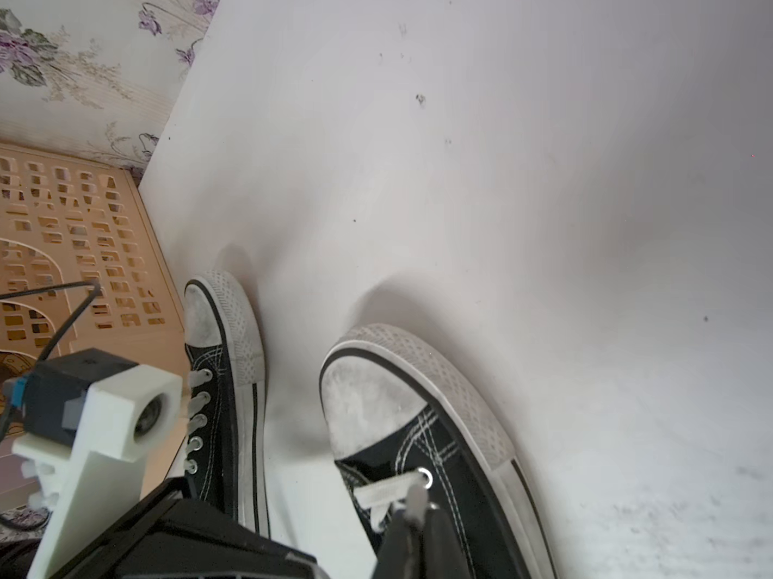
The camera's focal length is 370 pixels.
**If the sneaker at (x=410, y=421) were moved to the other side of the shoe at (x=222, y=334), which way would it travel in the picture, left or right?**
left

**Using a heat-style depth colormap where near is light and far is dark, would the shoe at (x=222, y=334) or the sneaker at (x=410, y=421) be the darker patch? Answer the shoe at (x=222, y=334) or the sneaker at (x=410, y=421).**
the shoe

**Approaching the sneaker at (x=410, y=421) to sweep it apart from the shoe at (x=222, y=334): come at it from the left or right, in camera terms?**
left

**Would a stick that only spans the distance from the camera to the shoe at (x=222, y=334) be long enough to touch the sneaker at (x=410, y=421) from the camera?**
yes

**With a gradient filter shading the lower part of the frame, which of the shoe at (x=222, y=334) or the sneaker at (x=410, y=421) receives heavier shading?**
the sneaker

